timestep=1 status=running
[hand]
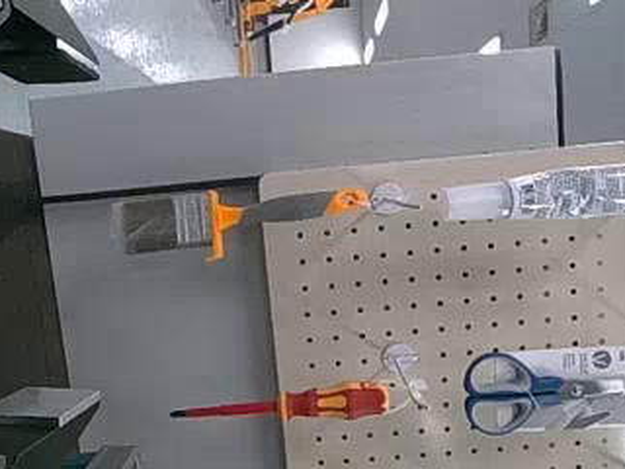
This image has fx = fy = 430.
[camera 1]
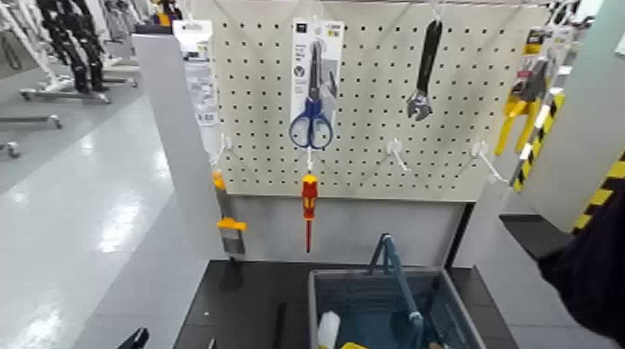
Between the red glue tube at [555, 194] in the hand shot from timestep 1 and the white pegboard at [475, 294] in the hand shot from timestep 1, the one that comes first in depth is the red glue tube.
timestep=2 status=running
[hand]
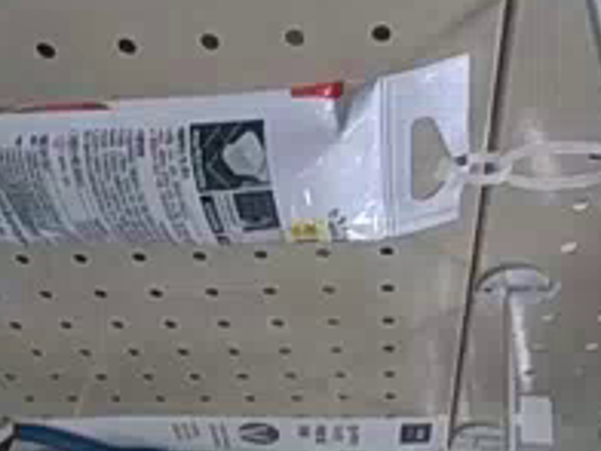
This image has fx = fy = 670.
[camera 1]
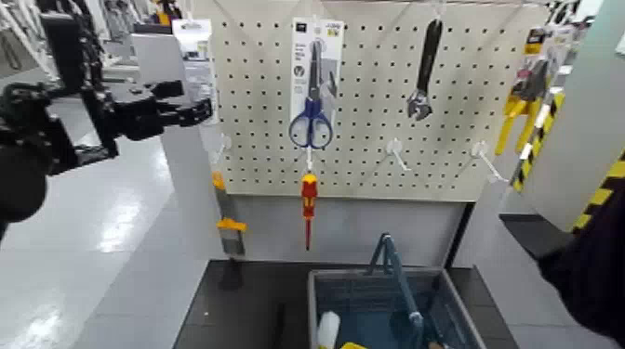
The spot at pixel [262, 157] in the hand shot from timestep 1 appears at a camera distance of 48 centimetres.
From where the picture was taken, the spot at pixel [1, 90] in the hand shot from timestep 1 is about 119 centimetres away.
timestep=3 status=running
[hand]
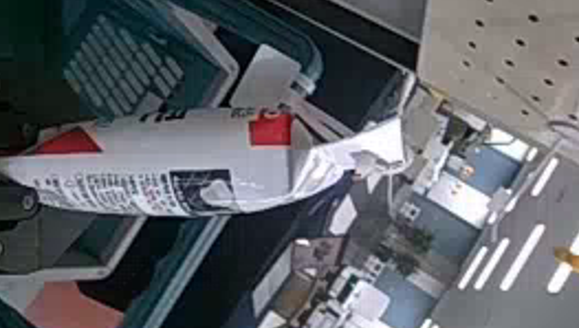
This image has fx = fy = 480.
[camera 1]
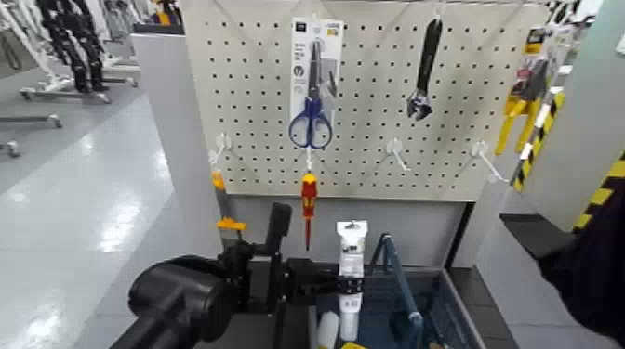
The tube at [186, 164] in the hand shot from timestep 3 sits 11 centimetres from the camera.
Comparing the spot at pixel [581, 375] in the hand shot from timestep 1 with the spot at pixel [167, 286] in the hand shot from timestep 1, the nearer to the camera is the spot at pixel [581, 375] in the hand shot from timestep 1.
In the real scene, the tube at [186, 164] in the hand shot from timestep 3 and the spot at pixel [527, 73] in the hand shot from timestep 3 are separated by 30 centimetres, point to point.
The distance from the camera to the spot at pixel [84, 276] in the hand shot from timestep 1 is 49 centimetres.
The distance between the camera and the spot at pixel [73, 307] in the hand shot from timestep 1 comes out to 50 centimetres.
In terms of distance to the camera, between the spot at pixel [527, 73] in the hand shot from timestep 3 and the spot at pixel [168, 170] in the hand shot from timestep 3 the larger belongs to the spot at pixel [527, 73] in the hand shot from timestep 3.
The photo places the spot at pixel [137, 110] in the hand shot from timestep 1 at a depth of 48 centimetres.
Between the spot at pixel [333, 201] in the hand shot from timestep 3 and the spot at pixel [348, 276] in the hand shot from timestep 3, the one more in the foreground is the spot at pixel [333, 201] in the hand shot from timestep 3.
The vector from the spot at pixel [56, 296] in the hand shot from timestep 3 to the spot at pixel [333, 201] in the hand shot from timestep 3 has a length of 117 centimetres.
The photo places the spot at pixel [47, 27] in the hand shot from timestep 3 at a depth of 38 centimetres.
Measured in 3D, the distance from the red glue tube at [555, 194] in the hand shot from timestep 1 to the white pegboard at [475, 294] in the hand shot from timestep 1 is 15 centimetres.
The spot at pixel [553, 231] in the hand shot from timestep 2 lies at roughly 29 centimetres from the camera.
